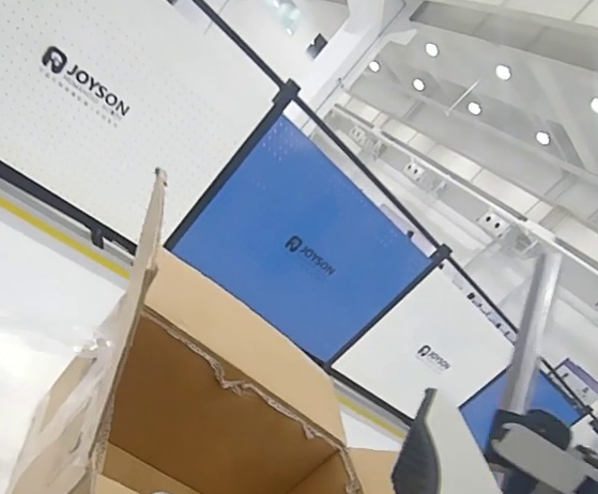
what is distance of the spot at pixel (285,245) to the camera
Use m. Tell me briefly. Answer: Close to 2.95 m.
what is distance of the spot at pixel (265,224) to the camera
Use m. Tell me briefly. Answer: Close to 2.85 m.
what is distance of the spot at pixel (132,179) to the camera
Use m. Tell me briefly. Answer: Close to 2.46 m.
